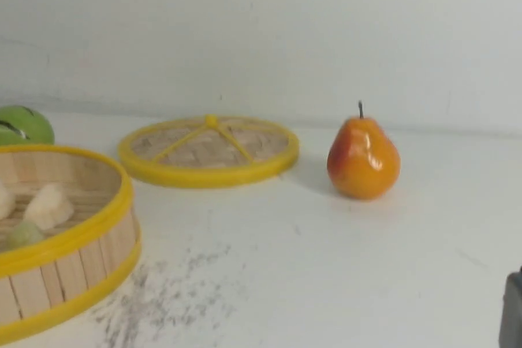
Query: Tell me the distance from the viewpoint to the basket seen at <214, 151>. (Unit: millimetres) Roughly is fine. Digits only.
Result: 594
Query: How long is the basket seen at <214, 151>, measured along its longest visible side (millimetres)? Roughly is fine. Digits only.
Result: 206
